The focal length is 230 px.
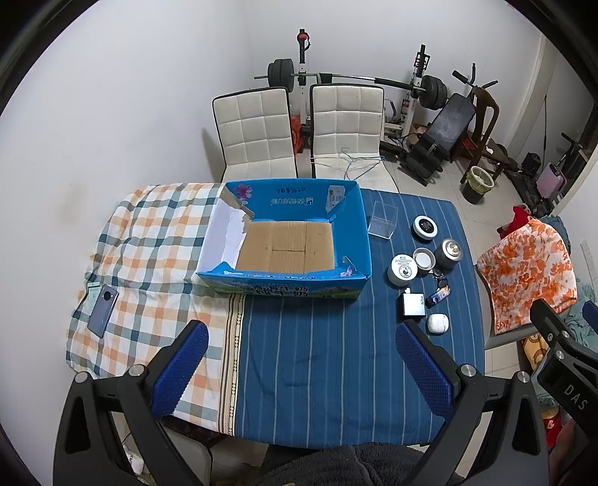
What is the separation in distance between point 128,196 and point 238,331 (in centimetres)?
63.8

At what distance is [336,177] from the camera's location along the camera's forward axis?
1.072m

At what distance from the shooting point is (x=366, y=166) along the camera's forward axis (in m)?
1.115

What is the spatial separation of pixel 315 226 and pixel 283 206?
0.094 meters

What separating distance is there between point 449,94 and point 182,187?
7.783ft

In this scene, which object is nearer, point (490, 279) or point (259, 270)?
point (259, 270)

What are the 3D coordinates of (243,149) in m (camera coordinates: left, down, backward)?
(0.308, -0.566, -1.120)

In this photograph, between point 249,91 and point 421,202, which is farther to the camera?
point 249,91

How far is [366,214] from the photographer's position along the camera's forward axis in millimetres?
587

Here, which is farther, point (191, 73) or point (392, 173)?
point (392, 173)

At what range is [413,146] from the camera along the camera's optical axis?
1505 mm

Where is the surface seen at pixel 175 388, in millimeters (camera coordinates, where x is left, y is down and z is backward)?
(54, 58, -76)

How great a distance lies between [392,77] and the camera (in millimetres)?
1508

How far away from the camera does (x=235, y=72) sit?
4.045 ft

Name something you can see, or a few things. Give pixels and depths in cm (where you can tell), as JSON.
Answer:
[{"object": "open blue cardboard box", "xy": [358, 239], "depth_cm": 44.9}, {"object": "phone", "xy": [102, 309]}]

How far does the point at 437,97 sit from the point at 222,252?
1.905m

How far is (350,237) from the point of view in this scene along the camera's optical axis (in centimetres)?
48.1

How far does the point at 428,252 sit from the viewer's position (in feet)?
1.633
